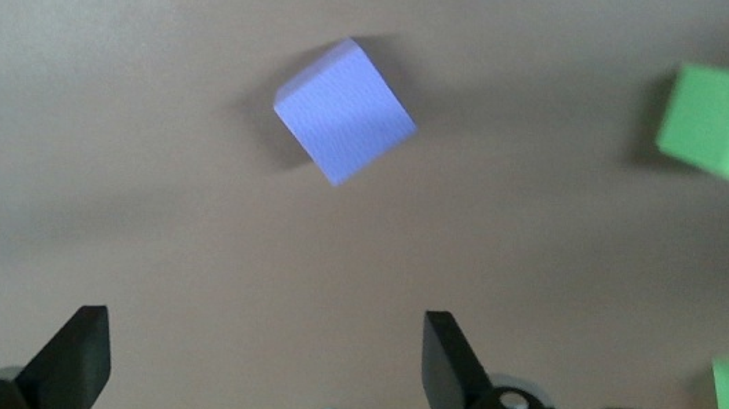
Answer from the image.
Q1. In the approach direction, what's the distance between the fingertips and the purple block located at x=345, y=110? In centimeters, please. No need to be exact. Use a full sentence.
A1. In the pointing direction, the distance still to close between the jaws and the purple block located at x=345, y=110 is 15 centimeters.

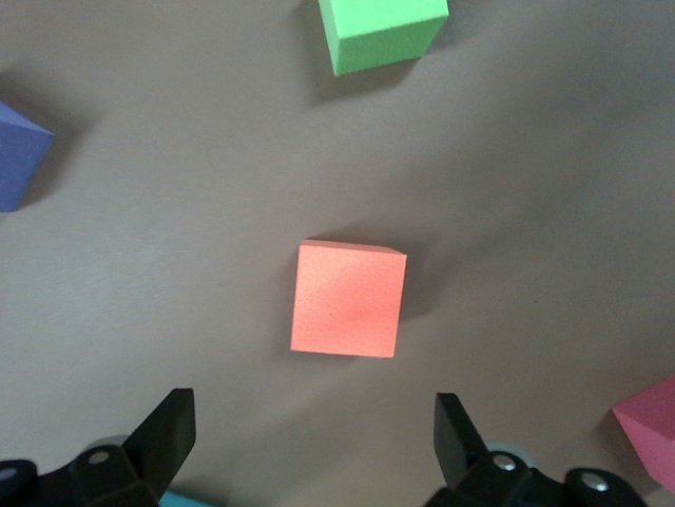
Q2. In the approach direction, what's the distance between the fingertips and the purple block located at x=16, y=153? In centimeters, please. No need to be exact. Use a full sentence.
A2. In the pointing direction, the distance still to close between the jaws and the purple block located at x=16, y=153 is 9 centimeters.

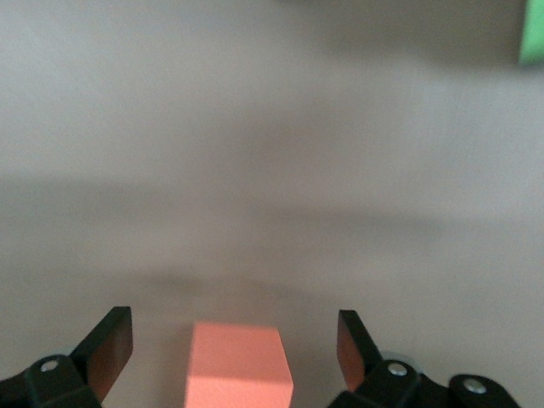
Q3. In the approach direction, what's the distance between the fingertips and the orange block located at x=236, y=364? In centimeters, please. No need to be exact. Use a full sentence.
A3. In the pointing direction, the distance still to close between the jaws and the orange block located at x=236, y=364 is 3 centimeters.

